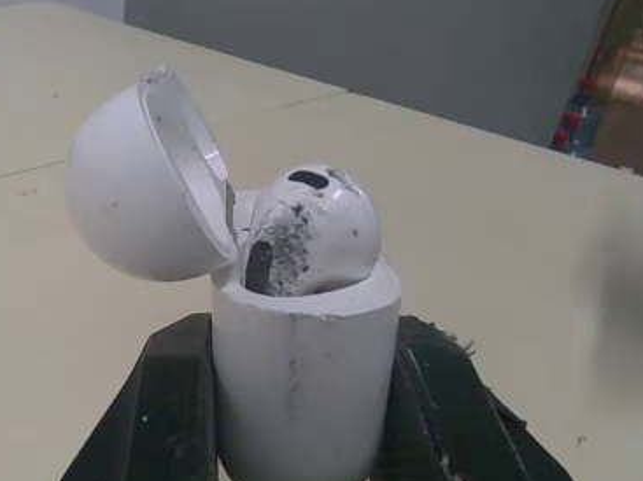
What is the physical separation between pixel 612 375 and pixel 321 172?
25.8cm

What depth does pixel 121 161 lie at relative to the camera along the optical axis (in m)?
0.07

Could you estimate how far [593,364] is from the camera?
0.30 metres

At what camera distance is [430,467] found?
0.215 feet

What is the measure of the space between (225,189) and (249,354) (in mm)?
18

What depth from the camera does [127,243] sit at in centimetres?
6.9

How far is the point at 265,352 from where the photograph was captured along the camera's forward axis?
6.9 cm

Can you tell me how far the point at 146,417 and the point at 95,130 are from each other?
0.098 ft

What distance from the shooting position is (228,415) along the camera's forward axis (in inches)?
2.93

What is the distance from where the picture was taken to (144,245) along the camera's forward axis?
0.224 feet

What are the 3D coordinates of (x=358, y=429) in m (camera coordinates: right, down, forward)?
(0.004, 0.020, 0.074)

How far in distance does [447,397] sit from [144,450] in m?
0.03

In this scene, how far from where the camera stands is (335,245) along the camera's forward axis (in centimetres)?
7.0

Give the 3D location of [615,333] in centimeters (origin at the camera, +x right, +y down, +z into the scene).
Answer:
(13.4, 4.3, 33.1)

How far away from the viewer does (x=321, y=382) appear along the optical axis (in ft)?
0.23

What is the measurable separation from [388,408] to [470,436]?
0.041ft

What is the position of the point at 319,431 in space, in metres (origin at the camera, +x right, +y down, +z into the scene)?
(0.000, 0.020, 0.072)
